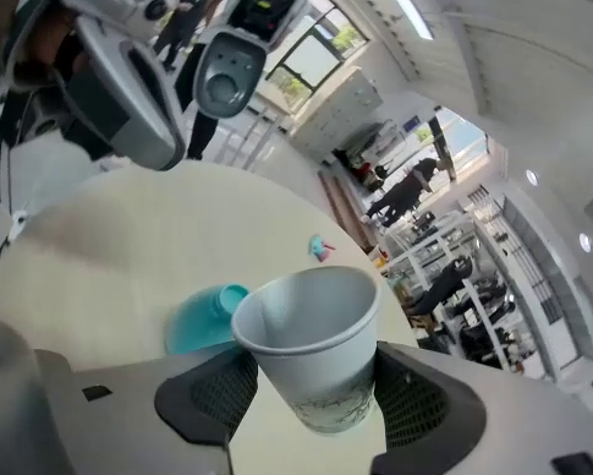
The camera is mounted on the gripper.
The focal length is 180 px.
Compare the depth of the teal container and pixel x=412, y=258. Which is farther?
pixel x=412, y=258

